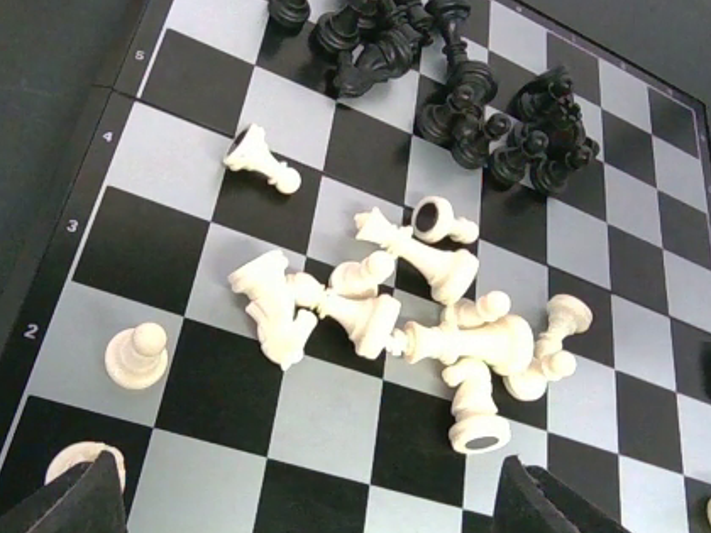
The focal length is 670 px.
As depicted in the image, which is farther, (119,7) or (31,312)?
(119,7)

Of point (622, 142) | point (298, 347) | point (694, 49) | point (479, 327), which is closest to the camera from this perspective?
point (298, 347)

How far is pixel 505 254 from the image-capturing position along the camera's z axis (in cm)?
24.7

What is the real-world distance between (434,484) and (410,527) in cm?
1.5

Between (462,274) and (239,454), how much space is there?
87 mm

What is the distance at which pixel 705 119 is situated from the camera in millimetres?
351

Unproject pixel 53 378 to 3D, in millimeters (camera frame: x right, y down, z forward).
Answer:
(-75, 28, 159)

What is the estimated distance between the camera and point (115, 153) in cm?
19.0

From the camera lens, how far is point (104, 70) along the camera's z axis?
202 mm

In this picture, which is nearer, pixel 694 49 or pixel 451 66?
pixel 451 66

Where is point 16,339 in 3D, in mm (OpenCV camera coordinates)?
(-84, 18, 158)

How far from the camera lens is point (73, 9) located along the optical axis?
220 mm

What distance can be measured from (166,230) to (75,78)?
6.7cm

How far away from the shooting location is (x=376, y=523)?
0.184m

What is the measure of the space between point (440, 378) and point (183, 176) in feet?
0.332

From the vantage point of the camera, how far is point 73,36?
21.6 cm

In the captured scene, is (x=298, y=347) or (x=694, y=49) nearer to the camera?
(x=298, y=347)

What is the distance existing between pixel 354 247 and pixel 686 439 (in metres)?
0.147

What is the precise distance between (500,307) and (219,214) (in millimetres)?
90

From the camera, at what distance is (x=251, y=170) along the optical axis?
203 millimetres

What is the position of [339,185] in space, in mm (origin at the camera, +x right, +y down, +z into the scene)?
(-6, -27, 223)

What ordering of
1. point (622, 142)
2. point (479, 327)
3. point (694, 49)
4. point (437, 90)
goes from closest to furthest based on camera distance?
1. point (479, 327)
2. point (437, 90)
3. point (622, 142)
4. point (694, 49)

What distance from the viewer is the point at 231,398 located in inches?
7.02
